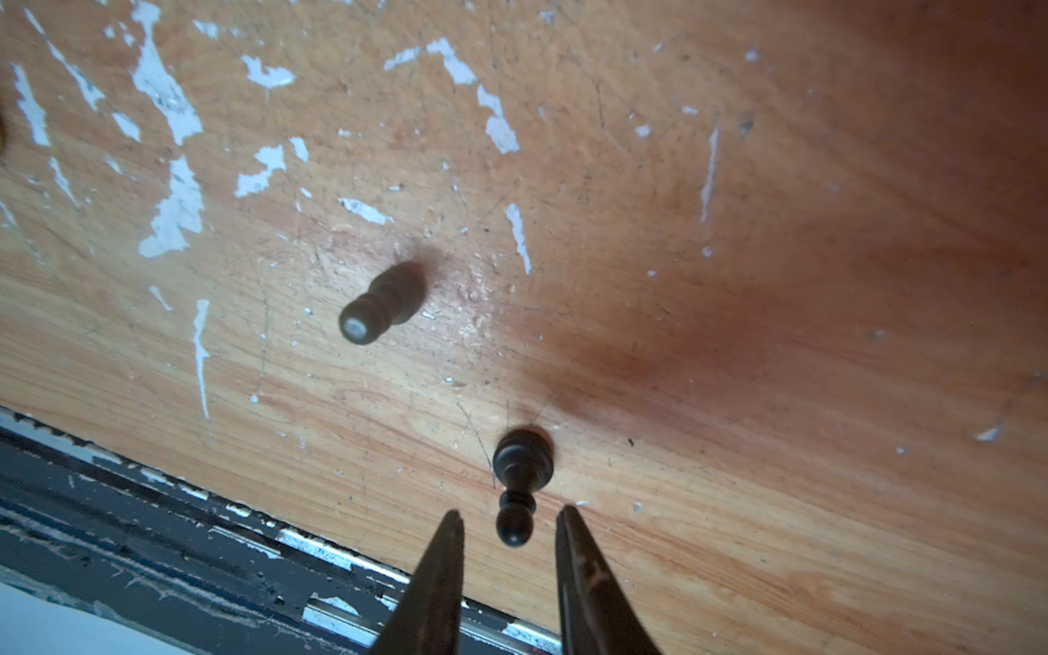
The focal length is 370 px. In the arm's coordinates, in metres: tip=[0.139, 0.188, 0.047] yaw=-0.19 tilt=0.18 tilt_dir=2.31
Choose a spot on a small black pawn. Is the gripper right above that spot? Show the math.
Small black pawn: at (522, 462)
Spot straight below the gripper: (527, 450)
Gap right in the picture: about -0.001 m
Gap up in the picture: about -0.003 m
Picture right, in the arm's axes = (cos(yaw), sin(yaw)) = (cos(-0.19), sin(-0.19)) = (0.982, -0.189)
Picture up, in the arm's axes = (-sin(yaw), cos(yaw)) = (0.189, 0.982)
Move = gap right * picture right + gap up * picture up = -0.001 * (0.982, -0.189) + (-0.003) * (0.189, 0.982) = (-0.002, -0.003) m
Goal = tip + move = (0.139, 0.188) + (-0.002, -0.003) = (0.137, 0.185) m
Length of the move = sqrt((-0.002)^2 + (-0.003)^2) = 0.004 m
Lined up (within 0.02 m)? 0.004 < 0.02, so yes
